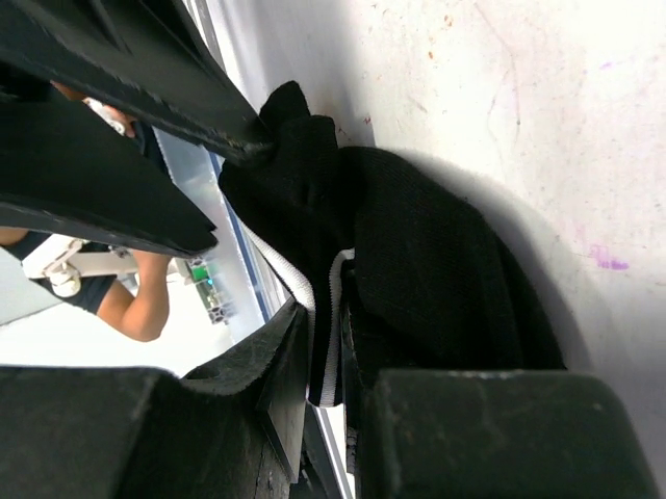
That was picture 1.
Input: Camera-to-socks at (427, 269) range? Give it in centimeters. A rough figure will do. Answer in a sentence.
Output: Along the camera's viewing axis, the socks at (427, 269) are 9 centimetres out.
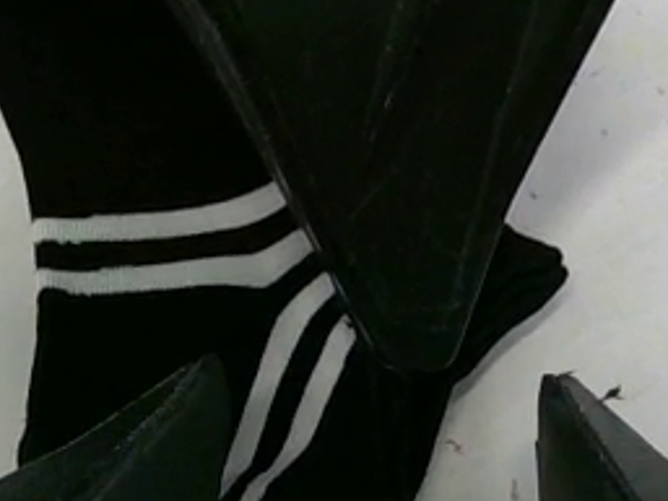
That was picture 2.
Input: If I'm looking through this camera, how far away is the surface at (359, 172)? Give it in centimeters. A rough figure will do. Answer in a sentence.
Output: In this image, the depth of the surface at (359, 172) is roughly 15 centimetres.
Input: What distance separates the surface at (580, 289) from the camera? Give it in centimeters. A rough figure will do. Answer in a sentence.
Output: The range from the camera to the surface at (580, 289) is 20 centimetres.
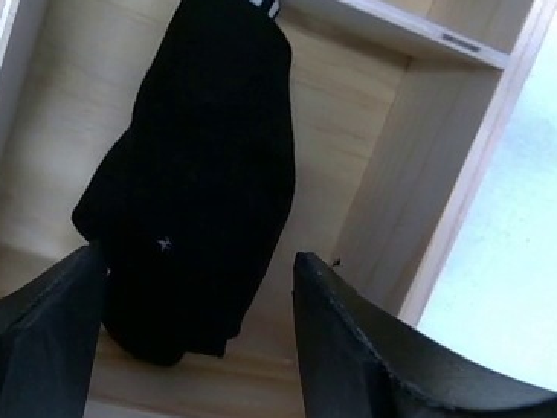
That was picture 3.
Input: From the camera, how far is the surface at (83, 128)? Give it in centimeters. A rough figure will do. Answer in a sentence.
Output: Along the camera's viewing axis, the surface at (83, 128) is 16 centimetres out.
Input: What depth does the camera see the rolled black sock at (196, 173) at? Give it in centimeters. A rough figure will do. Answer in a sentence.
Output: The camera is separated from the rolled black sock at (196, 173) by 15 centimetres.
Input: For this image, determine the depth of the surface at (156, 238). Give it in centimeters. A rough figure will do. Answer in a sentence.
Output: The distance between the camera and the surface at (156, 238) comes out to 15 centimetres.
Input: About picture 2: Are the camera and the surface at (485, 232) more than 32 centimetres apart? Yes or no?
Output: no
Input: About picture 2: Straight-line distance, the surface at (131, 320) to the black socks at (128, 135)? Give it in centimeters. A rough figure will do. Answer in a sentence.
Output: Between the surface at (131, 320) and the black socks at (128, 135), the distance is 3 centimetres.
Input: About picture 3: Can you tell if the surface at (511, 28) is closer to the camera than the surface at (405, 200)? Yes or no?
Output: yes
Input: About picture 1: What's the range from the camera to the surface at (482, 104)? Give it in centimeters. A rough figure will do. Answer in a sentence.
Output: The surface at (482, 104) lies at roughly 7 centimetres from the camera.
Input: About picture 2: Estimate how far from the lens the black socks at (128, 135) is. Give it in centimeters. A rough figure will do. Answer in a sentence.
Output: The black socks at (128, 135) have a depth from the camera of 19 centimetres.
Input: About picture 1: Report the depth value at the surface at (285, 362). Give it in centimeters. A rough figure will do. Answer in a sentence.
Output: The distance between the lens and the surface at (285, 362) is 8 centimetres.
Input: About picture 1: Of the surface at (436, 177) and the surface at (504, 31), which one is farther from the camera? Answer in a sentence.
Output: Ranking the surface at (504, 31) and the surface at (436, 177) by depth, the farther comes out as the surface at (436, 177).
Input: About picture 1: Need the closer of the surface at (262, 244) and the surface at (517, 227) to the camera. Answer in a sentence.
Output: Depth-wise, of the surface at (262, 244) and the surface at (517, 227), the nearer is the surface at (517, 227).
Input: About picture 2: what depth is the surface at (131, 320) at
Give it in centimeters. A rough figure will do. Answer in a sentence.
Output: Measured from the camera, the surface at (131, 320) is 18 centimetres away.
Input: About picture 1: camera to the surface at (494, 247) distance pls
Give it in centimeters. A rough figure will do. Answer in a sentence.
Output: From the lens, the surface at (494, 247) is about 8 centimetres away.
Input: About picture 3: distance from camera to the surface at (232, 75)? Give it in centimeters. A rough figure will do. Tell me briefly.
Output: The surface at (232, 75) is at a depth of 14 centimetres.
